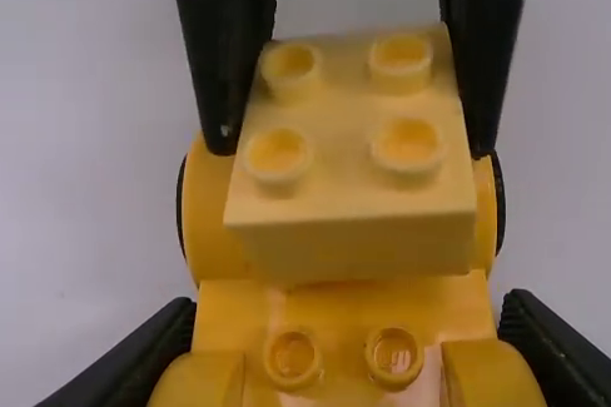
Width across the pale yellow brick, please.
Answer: Roughly 3.2 cm.
